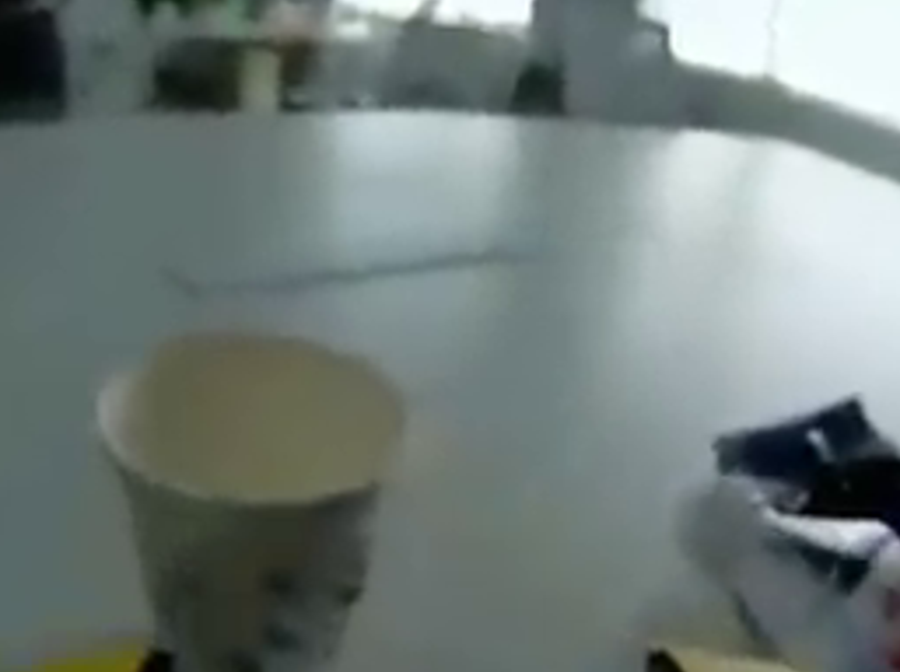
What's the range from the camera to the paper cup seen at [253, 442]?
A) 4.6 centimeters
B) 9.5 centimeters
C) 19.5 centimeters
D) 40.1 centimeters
C
